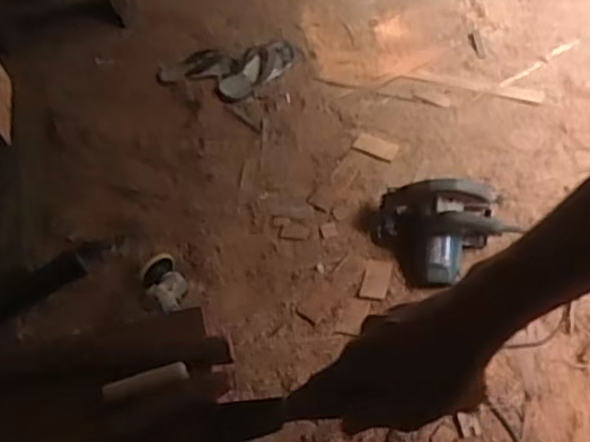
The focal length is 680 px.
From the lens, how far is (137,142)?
168.1cm

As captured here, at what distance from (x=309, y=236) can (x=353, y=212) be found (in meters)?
0.112

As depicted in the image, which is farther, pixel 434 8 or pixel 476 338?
pixel 434 8

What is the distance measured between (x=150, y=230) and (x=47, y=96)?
0.524 m

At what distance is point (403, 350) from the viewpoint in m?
0.408

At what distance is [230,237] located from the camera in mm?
1507

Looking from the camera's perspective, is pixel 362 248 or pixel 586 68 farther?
pixel 586 68

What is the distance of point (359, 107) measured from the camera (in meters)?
1.684

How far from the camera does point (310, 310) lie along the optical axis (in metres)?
1.361

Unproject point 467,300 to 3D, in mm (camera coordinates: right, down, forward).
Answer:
(102, 47, 388)

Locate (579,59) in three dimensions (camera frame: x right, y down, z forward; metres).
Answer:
(0.713, -0.406, 1.669)

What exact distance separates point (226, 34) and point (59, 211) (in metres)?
0.666

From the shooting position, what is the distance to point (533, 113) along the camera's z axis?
5.259ft

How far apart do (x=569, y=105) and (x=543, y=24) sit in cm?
29.0

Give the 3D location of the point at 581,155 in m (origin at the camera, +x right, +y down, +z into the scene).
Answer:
(0.635, -0.147, 1.458)

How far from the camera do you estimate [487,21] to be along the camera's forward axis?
1.791 meters

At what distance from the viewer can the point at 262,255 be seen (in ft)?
4.808

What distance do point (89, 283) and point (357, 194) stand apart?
59.3 cm

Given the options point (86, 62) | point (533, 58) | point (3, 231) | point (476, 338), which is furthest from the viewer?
point (86, 62)

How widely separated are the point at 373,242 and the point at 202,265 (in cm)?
36.7

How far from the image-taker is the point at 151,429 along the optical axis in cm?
54.0

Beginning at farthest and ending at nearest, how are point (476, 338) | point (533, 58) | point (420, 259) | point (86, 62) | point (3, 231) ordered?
point (86, 62)
point (533, 58)
point (3, 231)
point (420, 259)
point (476, 338)

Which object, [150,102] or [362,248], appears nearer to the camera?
[362,248]
